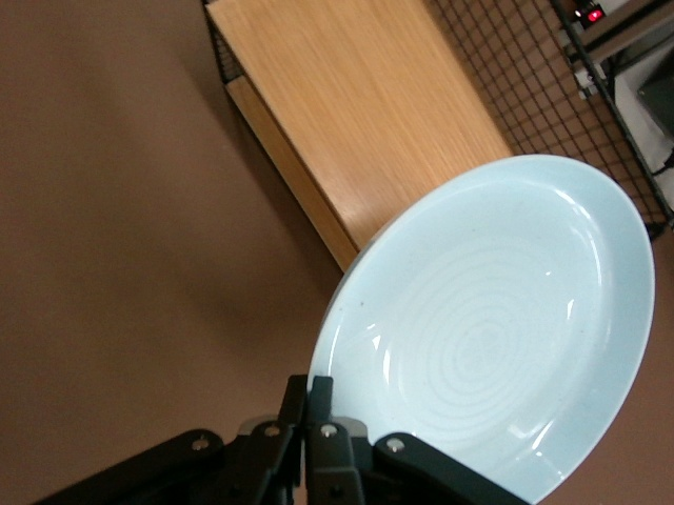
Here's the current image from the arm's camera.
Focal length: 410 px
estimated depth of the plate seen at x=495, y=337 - 19 cm
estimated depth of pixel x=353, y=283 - 15 cm
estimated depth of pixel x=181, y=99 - 44 cm
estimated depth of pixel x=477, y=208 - 16 cm
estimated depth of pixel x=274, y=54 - 30 cm
